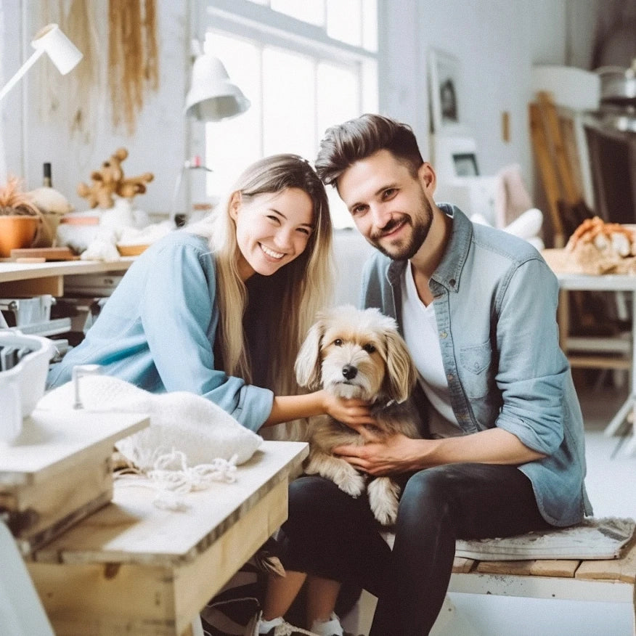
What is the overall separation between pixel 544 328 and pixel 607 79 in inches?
250

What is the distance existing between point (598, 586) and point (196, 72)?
2.25m

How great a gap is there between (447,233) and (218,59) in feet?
5.04

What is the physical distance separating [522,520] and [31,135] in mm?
2089

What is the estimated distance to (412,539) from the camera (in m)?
1.53

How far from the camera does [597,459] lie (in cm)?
385

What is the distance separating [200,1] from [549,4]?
471cm

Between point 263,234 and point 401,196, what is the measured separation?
315 millimetres

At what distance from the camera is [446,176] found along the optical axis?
558cm

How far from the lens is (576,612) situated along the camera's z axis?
2404 mm

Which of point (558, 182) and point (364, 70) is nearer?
point (364, 70)

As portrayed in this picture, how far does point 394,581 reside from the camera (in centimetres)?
151

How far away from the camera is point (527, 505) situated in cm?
174

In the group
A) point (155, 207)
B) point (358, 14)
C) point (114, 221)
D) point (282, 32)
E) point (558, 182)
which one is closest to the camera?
point (114, 221)

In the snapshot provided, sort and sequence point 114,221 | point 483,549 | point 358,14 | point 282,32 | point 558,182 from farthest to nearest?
point 558,182, point 358,14, point 282,32, point 114,221, point 483,549

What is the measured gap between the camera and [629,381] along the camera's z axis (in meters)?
5.72

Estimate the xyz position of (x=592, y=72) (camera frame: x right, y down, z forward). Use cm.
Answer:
(231, -206, 733)

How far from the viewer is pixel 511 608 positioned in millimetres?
2416

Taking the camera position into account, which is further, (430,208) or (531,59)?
(531,59)

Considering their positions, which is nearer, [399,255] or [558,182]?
[399,255]

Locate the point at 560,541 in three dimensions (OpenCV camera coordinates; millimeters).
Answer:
(474, 436, 1698)

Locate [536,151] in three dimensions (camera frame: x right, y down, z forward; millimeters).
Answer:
(1768, -1346, 7031)

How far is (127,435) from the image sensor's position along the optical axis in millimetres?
982
